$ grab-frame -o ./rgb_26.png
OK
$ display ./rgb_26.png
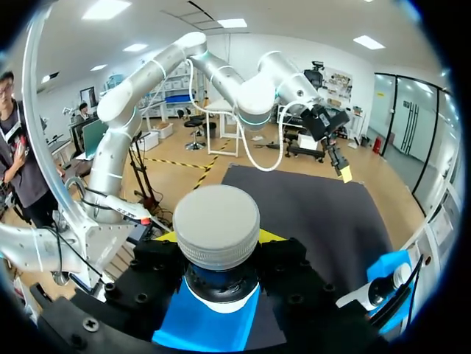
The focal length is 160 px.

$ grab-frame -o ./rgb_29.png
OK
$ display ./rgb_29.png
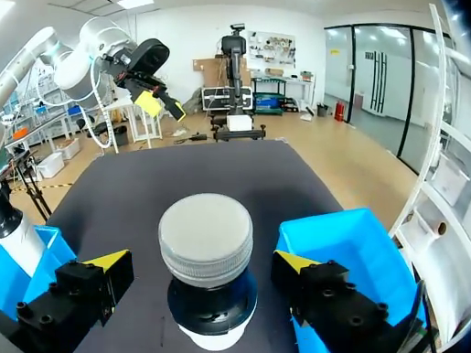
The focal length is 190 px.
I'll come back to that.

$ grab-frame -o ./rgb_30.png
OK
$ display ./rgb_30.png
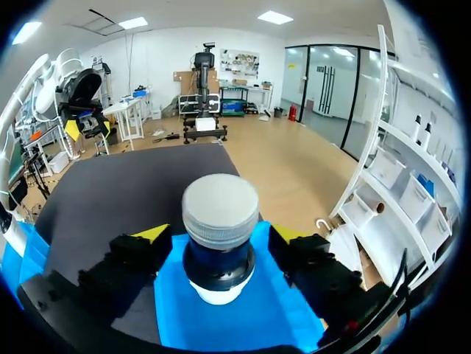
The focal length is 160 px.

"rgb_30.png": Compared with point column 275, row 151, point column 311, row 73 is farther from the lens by 610 mm.
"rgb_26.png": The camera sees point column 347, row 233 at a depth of 355 mm.
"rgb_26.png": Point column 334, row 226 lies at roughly 389 mm from the camera.
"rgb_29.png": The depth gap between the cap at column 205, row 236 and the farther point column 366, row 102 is 2929 mm.
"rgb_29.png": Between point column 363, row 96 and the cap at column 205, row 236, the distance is 4335 mm.
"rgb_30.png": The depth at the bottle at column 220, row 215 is 65 mm.
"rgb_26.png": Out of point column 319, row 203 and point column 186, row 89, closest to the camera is point column 319, row 203.
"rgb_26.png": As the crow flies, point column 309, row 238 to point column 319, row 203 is 163 mm.
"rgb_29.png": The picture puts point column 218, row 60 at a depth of 3302 mm.
